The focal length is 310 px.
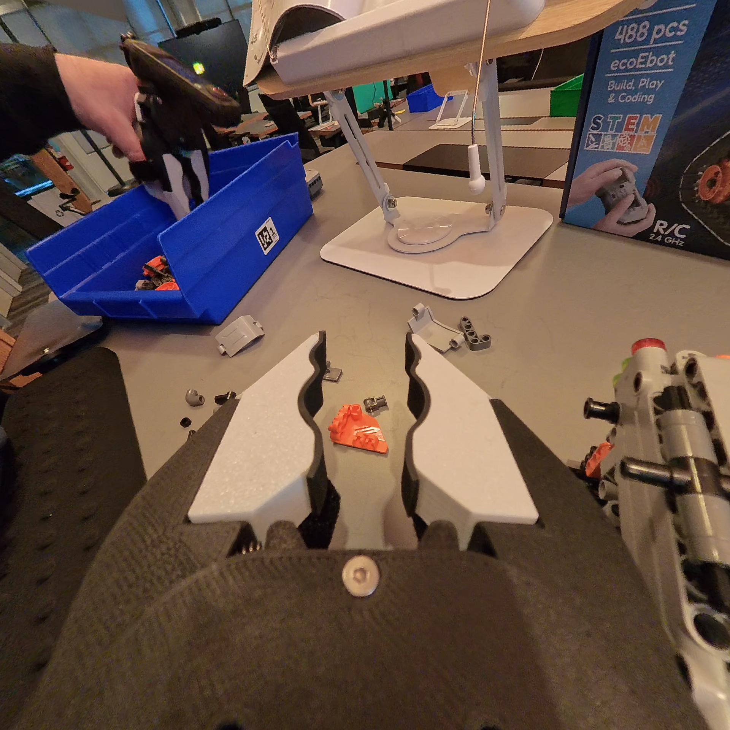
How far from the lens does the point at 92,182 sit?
14.274 feet

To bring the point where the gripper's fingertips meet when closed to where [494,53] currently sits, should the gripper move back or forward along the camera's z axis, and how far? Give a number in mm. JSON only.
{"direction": "forward", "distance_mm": 25}

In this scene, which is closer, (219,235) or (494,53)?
(494,53)

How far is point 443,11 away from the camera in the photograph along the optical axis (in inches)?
6.69

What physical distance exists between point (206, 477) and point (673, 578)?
0.096 metres

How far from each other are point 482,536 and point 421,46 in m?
0.268

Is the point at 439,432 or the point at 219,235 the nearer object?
the point at 439,432

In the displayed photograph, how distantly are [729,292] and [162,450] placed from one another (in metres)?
0.421

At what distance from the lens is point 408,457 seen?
0.248 feet

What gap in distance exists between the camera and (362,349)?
25.7 centimetres

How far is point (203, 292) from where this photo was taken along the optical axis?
0.304 meters

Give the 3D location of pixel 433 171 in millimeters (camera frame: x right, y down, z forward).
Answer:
(111, -315, 498)

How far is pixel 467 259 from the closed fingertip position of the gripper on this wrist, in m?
0.199

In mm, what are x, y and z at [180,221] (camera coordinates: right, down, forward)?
(-162, -125, 268)

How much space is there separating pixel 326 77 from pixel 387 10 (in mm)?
77

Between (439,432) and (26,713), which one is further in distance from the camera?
(439,432)

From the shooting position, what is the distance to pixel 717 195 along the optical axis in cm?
21.0

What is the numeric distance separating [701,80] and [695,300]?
0.133 metres

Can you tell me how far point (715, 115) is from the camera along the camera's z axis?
0.624 ft

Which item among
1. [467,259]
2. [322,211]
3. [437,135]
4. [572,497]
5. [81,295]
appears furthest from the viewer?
[437,135]

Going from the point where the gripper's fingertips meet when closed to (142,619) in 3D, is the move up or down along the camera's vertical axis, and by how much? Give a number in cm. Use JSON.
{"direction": "down", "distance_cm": 5.2}

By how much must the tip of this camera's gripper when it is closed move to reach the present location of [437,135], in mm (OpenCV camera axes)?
(143, -441, 455)

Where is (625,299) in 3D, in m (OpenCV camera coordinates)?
(0.192, -0.049, 0.226)

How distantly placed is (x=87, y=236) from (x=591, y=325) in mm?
542

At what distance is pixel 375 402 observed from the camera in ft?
0.691

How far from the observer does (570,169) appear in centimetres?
27.4

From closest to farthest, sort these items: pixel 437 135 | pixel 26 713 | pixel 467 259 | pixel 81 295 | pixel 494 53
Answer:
1. pixel 26 713
2. pixel 494 53
3. pixel 467 259
4. pixel 81 295
5. pixel 437 135
